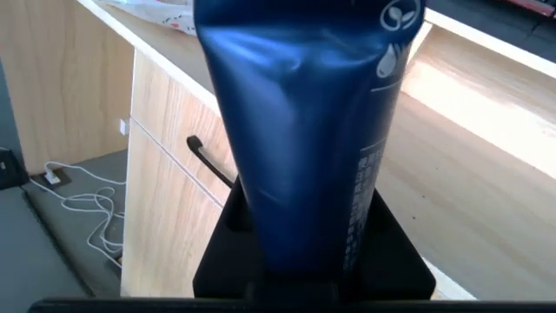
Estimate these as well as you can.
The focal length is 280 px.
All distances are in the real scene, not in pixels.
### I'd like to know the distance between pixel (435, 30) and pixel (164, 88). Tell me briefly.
About 55.9 cm apart.

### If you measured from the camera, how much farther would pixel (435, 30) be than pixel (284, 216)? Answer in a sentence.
It's 54.0 cm deeper.

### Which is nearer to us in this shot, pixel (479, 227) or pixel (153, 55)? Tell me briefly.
Pixel (479, 227), by the look of it.

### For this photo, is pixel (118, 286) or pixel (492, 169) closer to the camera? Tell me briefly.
Going with pixel (492, 169).

